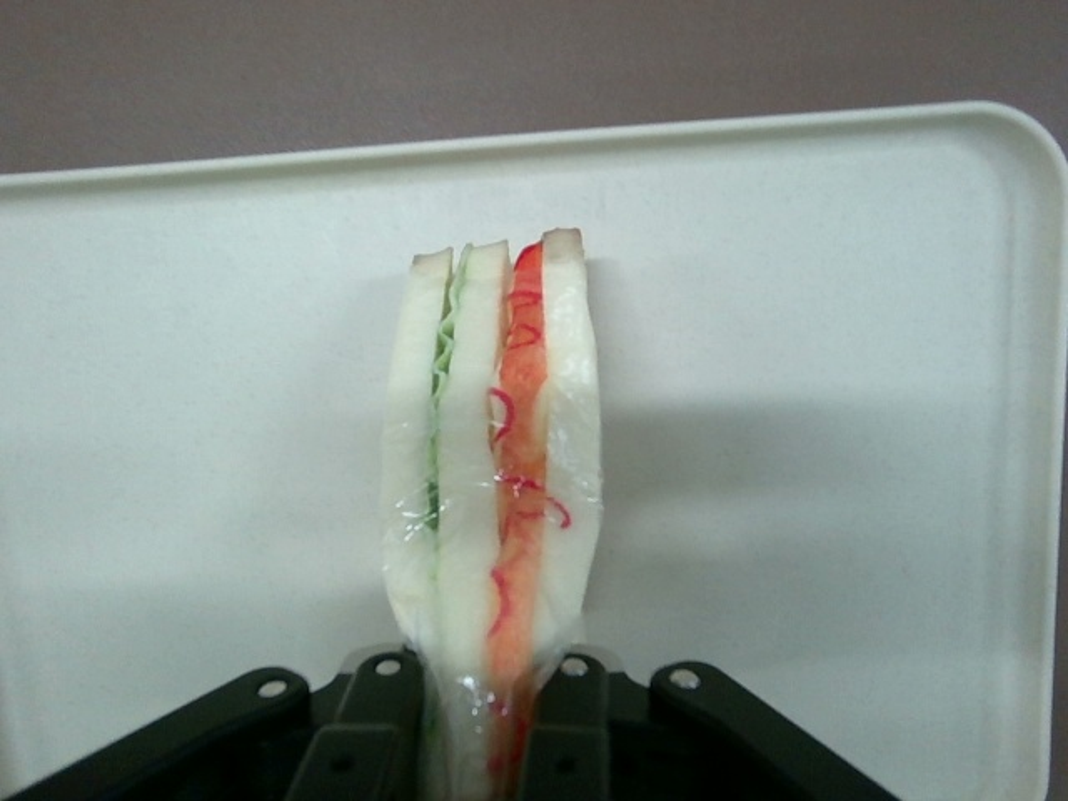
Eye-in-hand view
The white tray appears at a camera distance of 21 cm.
